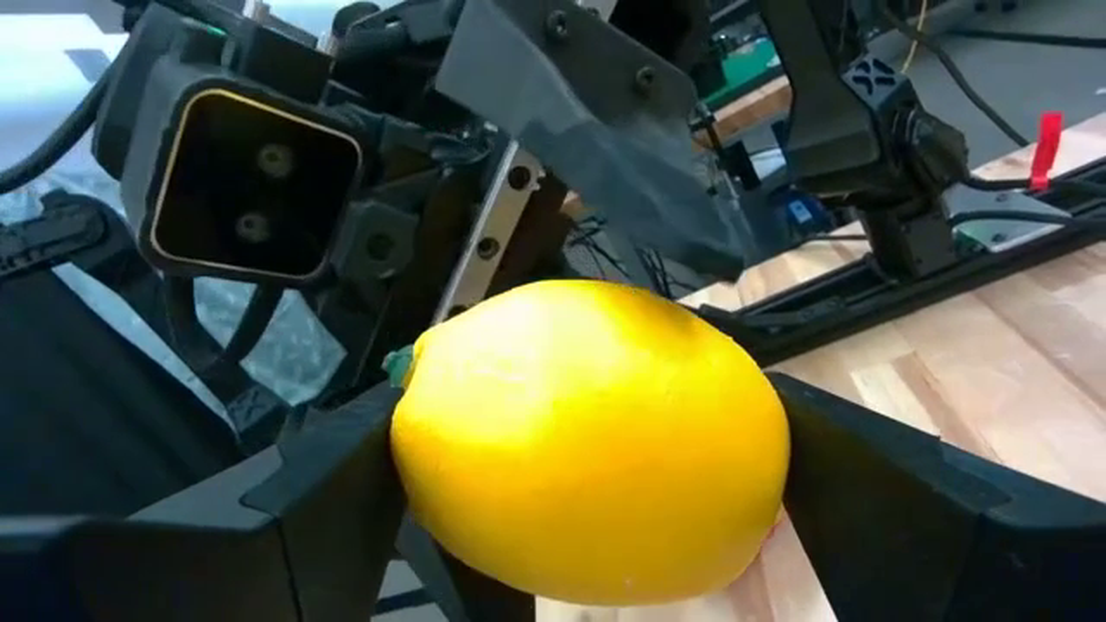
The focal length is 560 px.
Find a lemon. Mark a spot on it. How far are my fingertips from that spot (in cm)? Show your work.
Where the fingertips would meet: pixel (603, 403), depth ≈ 10.9 cm
Lemon: pixel (590, 424), depth ≈ 7.1 cm
Forward = object depth − fingertip depth = 7.1 − 10.9 = -3.8 cm
Right of the fingertips ≈ -0.5 cm
Down from the fingertips ≈ -0.4 cm
Total distance = √(forward² + right² + down²) = √((-3.8)² + (-0.5)² + (-0.4)²) = 3.9 cm
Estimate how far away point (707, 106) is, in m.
1.519
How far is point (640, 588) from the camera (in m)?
0.075
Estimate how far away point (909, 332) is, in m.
0.402
